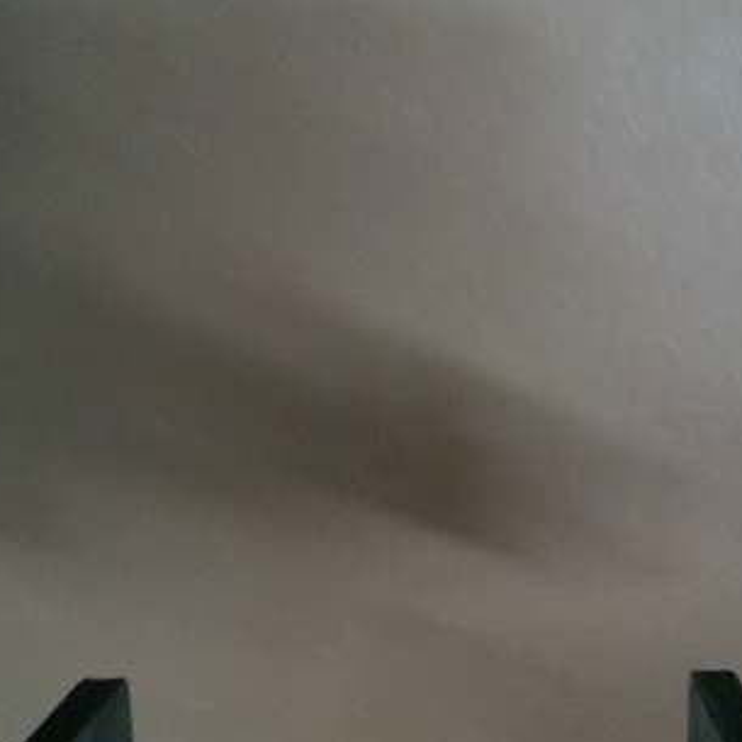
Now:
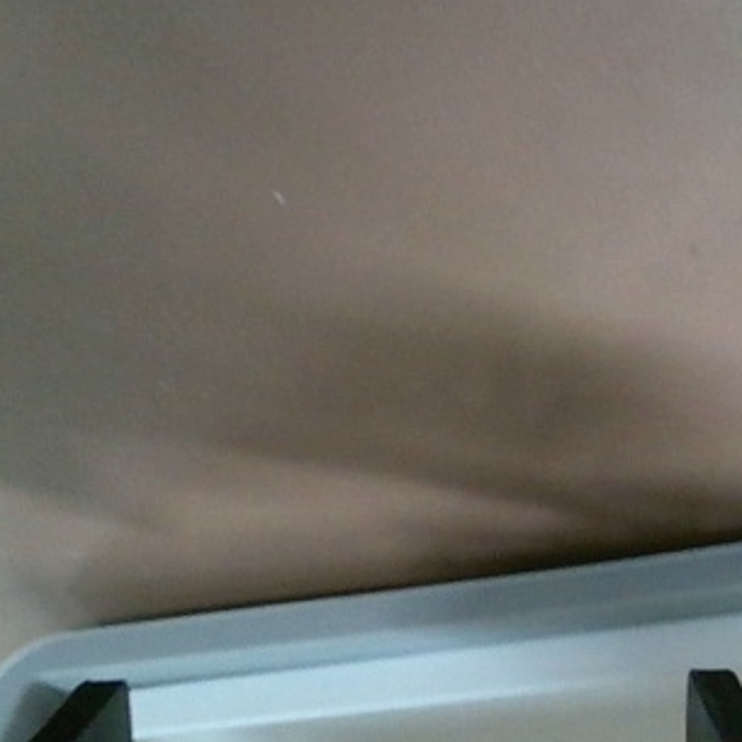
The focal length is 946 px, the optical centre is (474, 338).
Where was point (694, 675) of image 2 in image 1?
on the gripper
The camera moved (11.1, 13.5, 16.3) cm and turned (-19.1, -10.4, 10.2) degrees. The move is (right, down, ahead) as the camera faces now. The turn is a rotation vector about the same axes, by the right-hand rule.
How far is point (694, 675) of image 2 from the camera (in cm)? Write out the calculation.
Match in image 1: it moves with the camera, so can't triangulate
Estimated depth ≈ 14.6 cm
